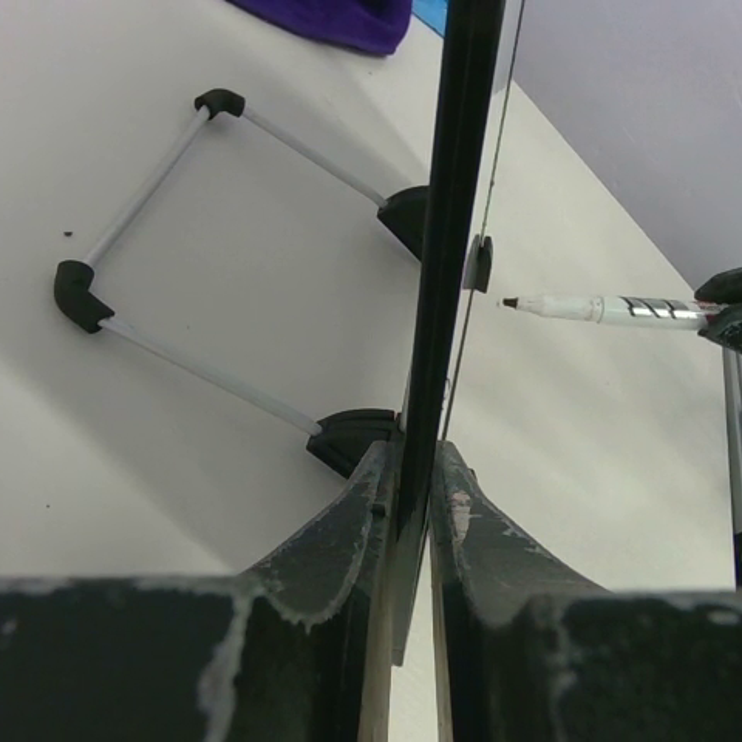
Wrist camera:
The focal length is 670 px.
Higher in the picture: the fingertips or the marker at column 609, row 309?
The marker at column 609, row 309
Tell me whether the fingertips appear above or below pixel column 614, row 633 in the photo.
Above
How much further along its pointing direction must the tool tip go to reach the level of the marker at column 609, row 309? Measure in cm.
About 8.0 cm
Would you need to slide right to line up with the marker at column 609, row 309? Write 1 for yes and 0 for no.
1
